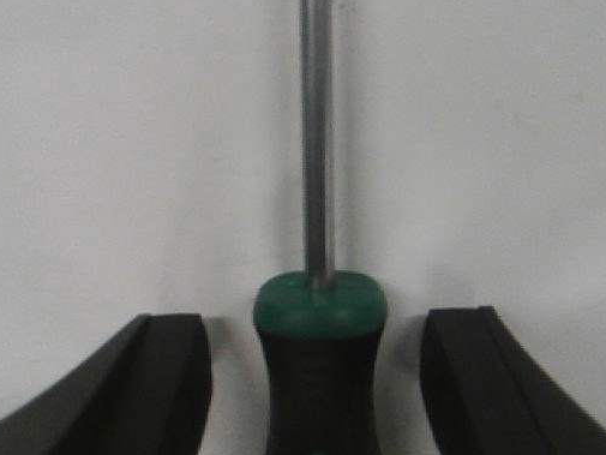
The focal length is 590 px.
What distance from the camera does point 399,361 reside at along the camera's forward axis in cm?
13.4

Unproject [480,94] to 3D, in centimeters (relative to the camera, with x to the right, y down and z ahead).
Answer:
(3.7, -2.8, 12.1)

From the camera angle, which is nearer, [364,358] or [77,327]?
[364,358]

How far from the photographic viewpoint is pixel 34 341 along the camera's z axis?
5.53 inches

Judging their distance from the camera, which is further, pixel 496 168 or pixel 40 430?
pixel 496 168

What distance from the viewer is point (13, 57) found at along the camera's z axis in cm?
12.6

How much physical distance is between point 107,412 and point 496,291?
0.083m

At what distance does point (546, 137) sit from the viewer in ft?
0.398

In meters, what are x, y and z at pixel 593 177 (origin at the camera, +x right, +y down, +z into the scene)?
(0.060, -0.011, 0.122)

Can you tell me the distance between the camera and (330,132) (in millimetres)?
116

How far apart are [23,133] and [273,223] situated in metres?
0.057

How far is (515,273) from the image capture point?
0.128 metres

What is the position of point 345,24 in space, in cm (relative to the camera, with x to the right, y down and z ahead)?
(0.9, -4.1, 11.8)

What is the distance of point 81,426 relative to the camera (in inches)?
3.14

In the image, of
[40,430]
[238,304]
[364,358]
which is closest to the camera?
[40,430]

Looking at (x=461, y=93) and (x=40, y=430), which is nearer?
(x=40, y=430)

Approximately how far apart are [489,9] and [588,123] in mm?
31

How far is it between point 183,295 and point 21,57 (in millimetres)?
61

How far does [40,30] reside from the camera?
12.4cm

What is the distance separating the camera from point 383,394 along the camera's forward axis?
5.31 inches

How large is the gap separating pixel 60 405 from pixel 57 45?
7.7cm

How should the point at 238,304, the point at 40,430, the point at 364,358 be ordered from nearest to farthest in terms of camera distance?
1. the point at 40,430
2. the point at 364,358
3. the point at 238,304
